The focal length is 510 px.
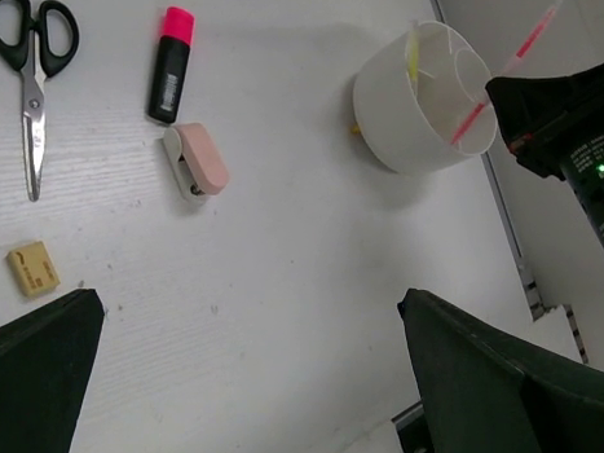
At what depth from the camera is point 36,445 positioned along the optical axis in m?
0.10

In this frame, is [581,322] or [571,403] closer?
[571,403]

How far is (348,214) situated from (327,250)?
0.05 meters

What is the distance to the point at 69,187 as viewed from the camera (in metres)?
0.36

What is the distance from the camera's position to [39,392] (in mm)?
106

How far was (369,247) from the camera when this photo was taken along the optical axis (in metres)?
0.54

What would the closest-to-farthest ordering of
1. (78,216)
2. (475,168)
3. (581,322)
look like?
(78,216) → (475,168) → (581,322)

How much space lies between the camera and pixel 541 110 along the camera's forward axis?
0.42 metres

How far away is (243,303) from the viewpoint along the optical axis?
430 mm

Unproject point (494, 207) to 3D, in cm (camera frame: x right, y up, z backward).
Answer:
(26.4, 2.5, -71.3)

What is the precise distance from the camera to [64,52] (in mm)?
382

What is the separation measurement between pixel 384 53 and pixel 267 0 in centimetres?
13.5

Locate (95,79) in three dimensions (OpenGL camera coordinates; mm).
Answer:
(-164, 116, -394)

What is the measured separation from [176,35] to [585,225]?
0.60 meters

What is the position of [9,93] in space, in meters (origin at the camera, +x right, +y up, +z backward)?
(-0.209, 0.095, -0.351)

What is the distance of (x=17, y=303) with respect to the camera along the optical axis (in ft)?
1.06

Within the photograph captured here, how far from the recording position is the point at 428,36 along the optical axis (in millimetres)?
554

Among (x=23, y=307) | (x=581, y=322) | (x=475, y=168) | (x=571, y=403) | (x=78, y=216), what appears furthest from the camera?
(x=581, y=322)

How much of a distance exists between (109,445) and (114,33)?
0.32 meters

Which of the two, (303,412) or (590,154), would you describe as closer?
(590,154)

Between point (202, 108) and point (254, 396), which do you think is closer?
point (254, 396)

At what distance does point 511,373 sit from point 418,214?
53.1 centimetres

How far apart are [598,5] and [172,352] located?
68.1 cm
